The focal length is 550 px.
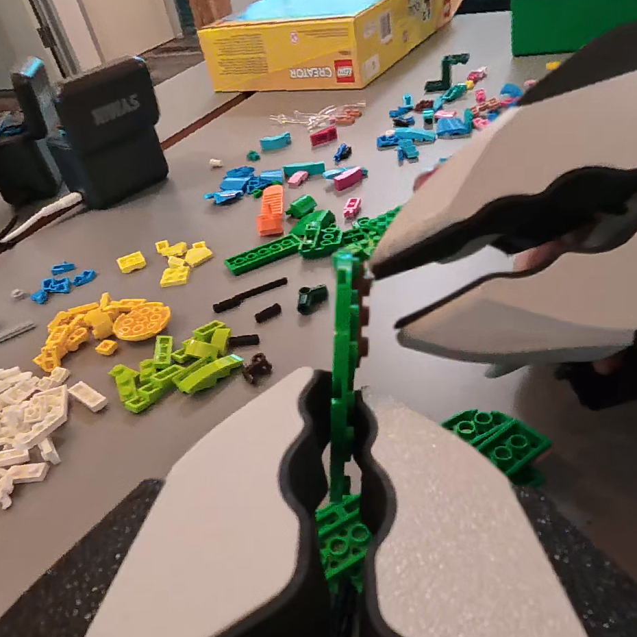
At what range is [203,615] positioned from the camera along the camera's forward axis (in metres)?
0.07

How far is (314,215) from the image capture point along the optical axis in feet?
1.26

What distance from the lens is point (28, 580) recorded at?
19.0 centimetres

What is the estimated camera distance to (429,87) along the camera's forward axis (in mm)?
570

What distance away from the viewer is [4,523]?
21.6 centimetres

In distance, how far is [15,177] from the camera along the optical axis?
19.73 inches

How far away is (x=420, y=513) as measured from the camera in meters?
0.08

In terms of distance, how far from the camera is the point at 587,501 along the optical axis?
7.01 inches

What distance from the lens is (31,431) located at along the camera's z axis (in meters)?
0.24
